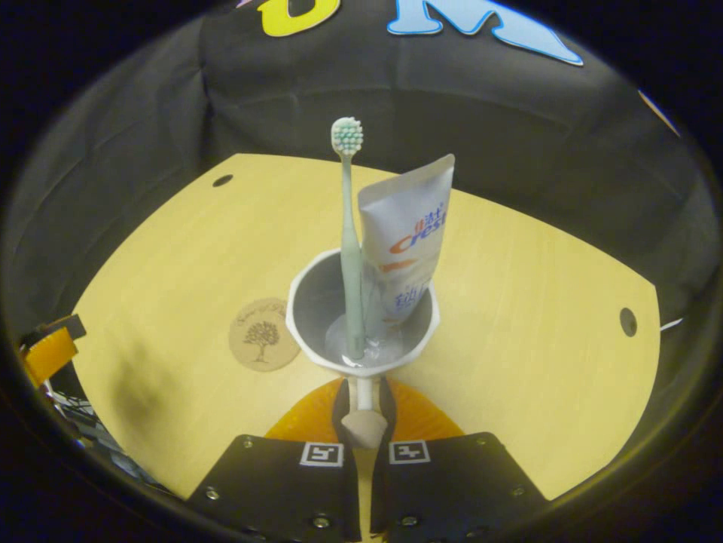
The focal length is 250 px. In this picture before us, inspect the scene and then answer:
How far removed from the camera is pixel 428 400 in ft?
0.346

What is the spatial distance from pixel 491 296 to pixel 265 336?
25.9 centimetres

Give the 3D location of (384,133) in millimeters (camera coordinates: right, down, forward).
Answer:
(52, -349, 471)

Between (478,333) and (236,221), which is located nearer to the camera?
(478,333)

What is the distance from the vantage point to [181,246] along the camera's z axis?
15.23 inches

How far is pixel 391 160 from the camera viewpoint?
0.517 m

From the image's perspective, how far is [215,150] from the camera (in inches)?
33.20

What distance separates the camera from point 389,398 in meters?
0.112

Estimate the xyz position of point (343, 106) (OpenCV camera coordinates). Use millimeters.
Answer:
(-38, -444, 464)

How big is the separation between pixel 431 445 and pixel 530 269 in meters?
0.308

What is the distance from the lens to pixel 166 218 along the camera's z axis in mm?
500

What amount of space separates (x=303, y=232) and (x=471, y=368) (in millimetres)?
291

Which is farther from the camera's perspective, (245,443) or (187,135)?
(187,135)

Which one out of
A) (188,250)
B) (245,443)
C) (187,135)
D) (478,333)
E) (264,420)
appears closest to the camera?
(245,443)

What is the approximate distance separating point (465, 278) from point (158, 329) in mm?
433

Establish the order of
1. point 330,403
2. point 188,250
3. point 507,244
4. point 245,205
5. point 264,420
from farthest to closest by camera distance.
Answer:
point 245,205 > point 188,250 > point 507,244 > point 264,420 > point 330,403

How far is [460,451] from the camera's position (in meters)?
0.055

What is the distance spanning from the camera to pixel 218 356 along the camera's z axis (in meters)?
0.230

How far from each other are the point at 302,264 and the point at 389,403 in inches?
9.10

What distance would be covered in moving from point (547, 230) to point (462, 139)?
0.242 meters

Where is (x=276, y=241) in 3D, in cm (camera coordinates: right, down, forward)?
(-12.2, -5.1, 34.3)

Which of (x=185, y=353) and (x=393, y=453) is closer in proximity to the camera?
(x=393, y=453)

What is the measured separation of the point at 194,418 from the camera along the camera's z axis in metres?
0.179
